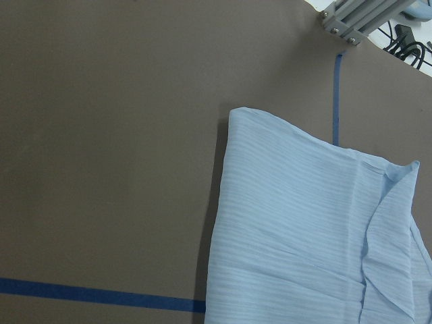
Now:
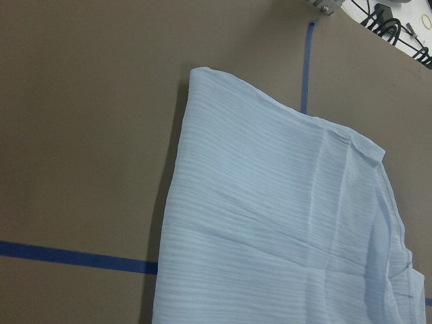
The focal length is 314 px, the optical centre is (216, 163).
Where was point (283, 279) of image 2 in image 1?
[325, 314]
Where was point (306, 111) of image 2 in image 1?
[338, 142]
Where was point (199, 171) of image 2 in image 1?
[241, 209]
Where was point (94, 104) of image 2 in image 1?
[143, 148]
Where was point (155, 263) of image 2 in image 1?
[203, 302]
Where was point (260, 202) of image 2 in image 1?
[300, 237]
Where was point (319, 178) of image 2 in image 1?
[354, 210]
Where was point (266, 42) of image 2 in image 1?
[298, 77]
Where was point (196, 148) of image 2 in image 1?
[237, 186]
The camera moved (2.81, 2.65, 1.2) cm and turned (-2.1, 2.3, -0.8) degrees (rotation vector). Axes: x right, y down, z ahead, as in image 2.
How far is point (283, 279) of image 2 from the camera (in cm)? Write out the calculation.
Match in image 1: (325, 314)
Lens distortion: small
Corrected for the turn = (325, 314) rotated by (2.1, -2.3, 0.8) degrees = (307, 300)
Disparity in x = 307 − 283 = 24 px
Pixels from centre = 307 − 216 = 91 px
Depth = (focal length × move right − pixels from centre × move ahead) ÷ disparity = (314 × 2.81 − 91 × 1.2) ÷ 24 = (882.34 − 109.2) ÷ 24 = 773.14 ÷ 24 = 32.2 cm
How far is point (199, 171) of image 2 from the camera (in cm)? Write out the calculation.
Match in image 1: (241, 209)
Lens distortion: small
Corrected for the turn = (241, 209) rotated by (2.1, -2.3, 0.8) degrees = (228, 197)
Disparity in x = 228 − 199 = 29 px
Pixels from centre = 228 − 216 = 12 px
Depth = (focal length × move right − pixels from centre × move ahead) ÷ disparity = (314 × 2.81 − 12 × 1.2) ÷ 29 = (882.34 − 14.4) ÷ 29 = 867.94 ÷ 29 = 29.9 cm
